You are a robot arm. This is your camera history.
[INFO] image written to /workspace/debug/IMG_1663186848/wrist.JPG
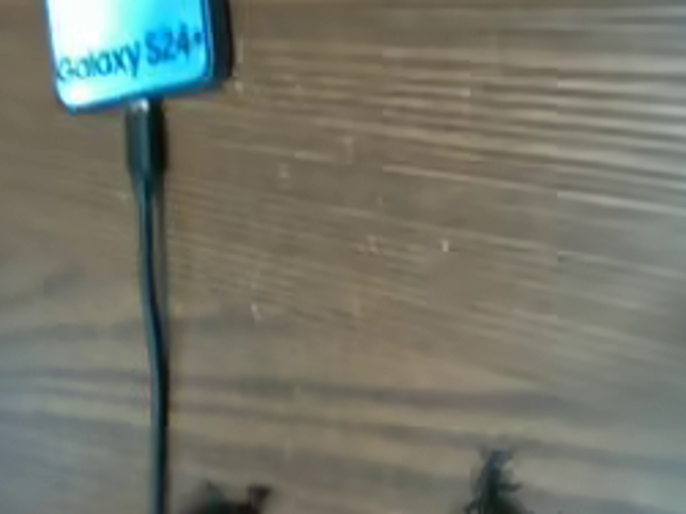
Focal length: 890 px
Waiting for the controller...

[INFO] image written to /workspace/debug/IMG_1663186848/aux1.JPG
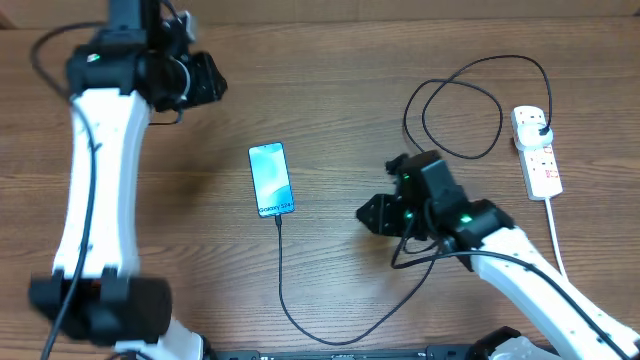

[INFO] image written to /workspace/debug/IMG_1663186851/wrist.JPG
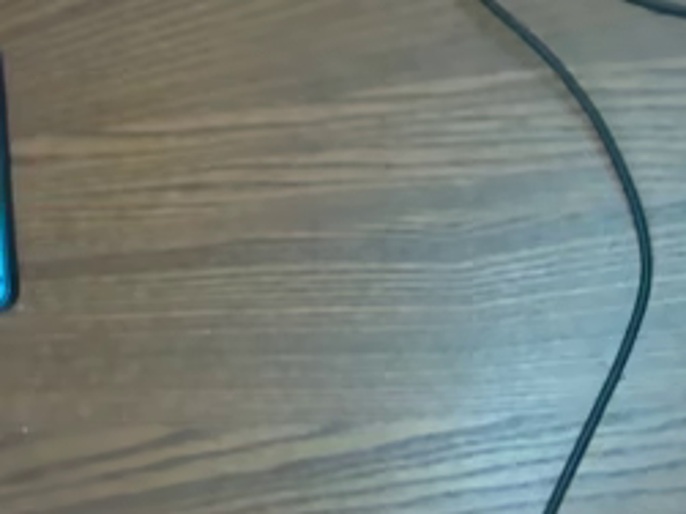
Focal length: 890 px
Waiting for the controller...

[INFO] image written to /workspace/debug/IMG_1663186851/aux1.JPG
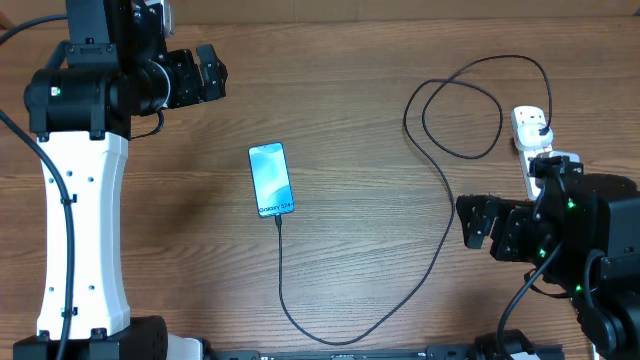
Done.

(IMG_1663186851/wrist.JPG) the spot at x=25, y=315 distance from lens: 484 millimeters
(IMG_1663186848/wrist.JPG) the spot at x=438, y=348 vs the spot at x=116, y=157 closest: the spot at x=438, y=348
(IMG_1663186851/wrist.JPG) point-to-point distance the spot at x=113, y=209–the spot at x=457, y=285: 193 millimeters
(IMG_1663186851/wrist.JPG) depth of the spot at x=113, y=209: 481 millimeters
